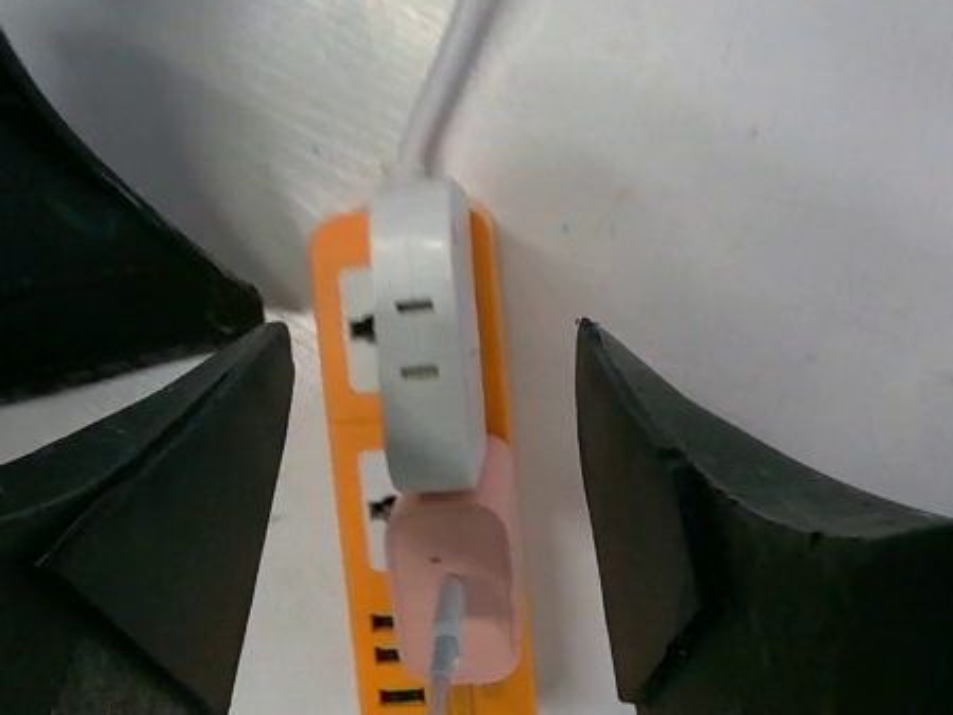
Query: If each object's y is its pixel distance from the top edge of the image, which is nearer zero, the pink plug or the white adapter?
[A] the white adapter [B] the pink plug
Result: A
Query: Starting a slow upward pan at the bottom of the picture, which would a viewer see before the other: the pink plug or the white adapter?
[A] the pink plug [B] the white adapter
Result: A
